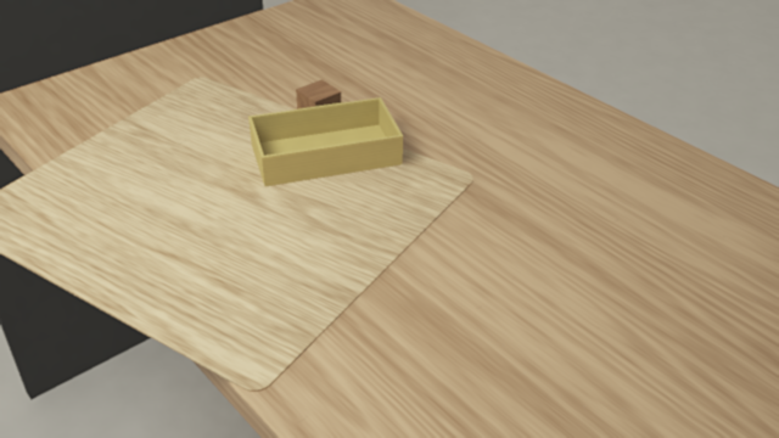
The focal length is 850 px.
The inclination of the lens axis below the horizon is 38°.
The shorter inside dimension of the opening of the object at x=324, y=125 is 3 inches.
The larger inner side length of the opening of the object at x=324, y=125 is 5 inches.
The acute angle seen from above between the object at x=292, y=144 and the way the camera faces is 73°.
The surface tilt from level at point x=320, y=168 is 90°.
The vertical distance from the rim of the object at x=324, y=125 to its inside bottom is 1 inch.
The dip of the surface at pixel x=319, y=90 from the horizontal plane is 0°.
